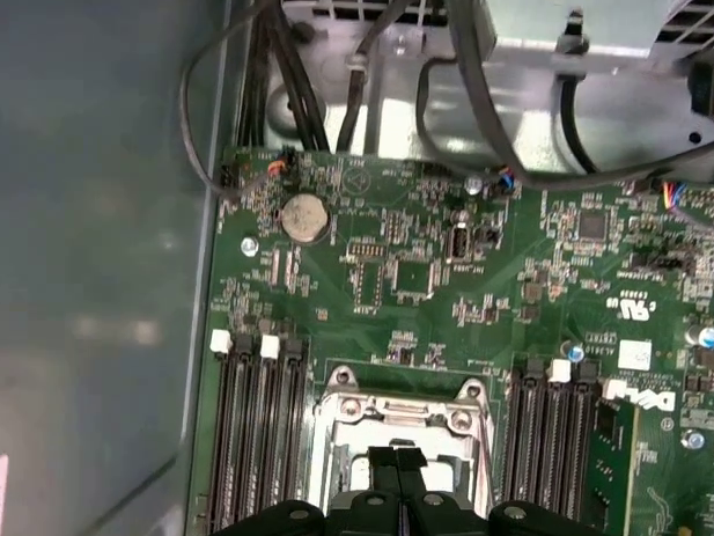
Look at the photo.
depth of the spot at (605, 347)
about 19.2cm
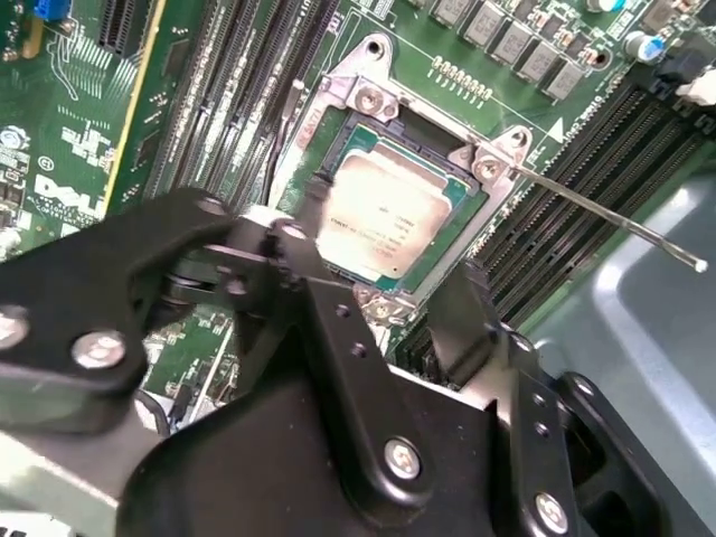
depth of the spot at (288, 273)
about 9.8cm
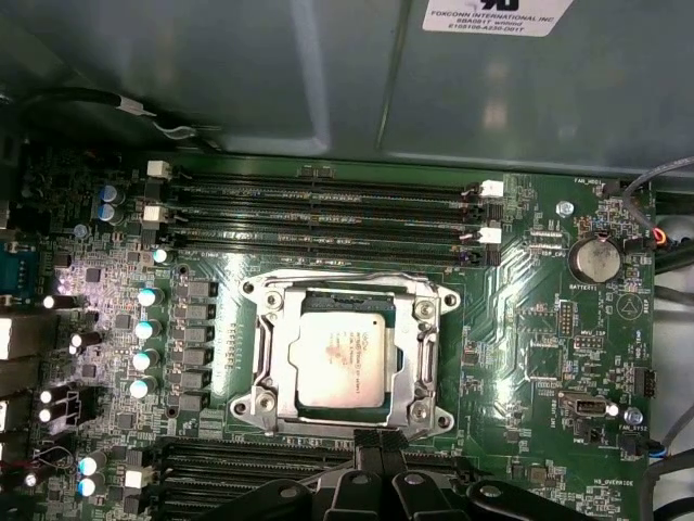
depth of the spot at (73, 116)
about 16.9cm
